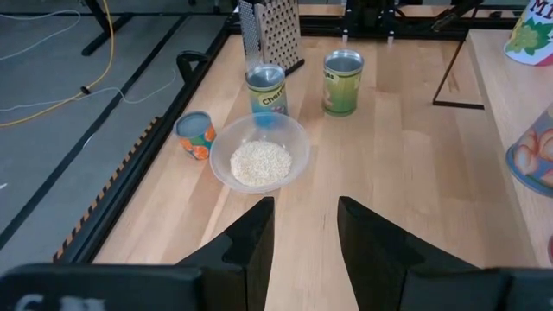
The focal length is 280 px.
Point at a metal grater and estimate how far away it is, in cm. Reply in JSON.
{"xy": [270, 16], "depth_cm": 51.3}
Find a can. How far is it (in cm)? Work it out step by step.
Location: (344, 61)
Edges: (341, 116), (344, 49)
Apparent size = sqrt((344 - 341)**2 + (116 - 49)**2) = 67 px
Physical size ~ 11.7 cm
Distance from the camera = focal length * physical size / apparent size = 280 * 11.7 / 67 = 48.9 cm
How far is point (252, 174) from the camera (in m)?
0.451
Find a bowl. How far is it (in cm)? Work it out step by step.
Location: (268, 126)
Edges: (211, 169), (307, 137)
Apparent size = sqrt((307 - 211)**2 + (169 - 137)**2) = 101 px
Physical size ~ 16.0 cm
Distance from the camera = focal length * physical size / apparent size = 280 * 16.0 / 101 = 44.4 cm
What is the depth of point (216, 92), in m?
0.613
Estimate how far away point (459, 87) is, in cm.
54.9
